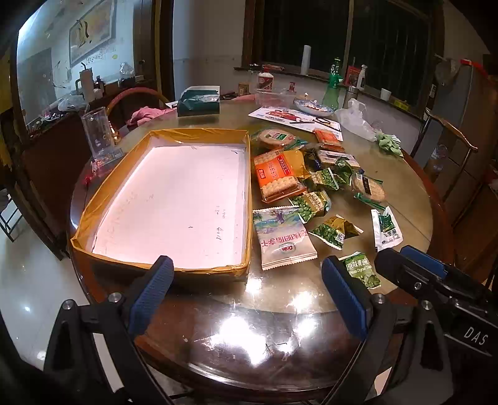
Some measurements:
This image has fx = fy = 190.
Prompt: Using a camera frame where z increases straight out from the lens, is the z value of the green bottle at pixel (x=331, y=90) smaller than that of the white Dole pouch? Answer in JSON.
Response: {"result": "no"}

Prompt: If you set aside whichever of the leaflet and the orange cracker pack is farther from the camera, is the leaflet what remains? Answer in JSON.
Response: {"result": "no"}

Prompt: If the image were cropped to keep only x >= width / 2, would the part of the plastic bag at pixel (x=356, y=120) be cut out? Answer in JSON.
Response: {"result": "no"}

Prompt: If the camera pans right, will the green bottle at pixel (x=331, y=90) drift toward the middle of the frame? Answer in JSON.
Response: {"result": "yes"}

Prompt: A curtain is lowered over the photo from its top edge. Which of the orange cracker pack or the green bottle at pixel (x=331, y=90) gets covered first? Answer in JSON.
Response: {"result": "the green bottle"}

